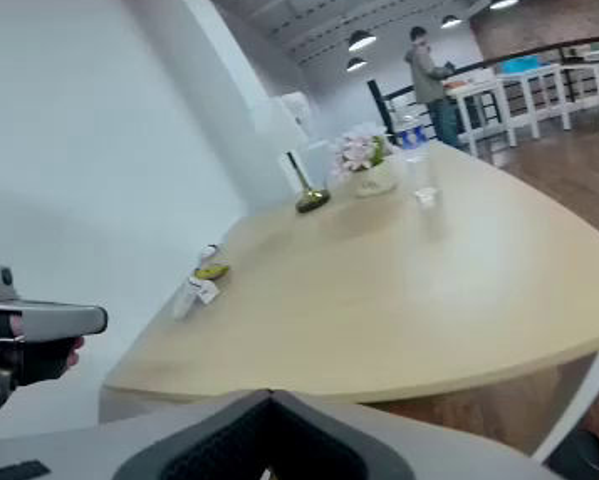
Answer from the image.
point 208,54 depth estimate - 4.0 feet
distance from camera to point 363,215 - 2.1 feet
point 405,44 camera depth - 15.3 feet
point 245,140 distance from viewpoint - 4.7 feet
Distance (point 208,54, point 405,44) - 18.0 feet
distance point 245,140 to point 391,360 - 4.7 feet
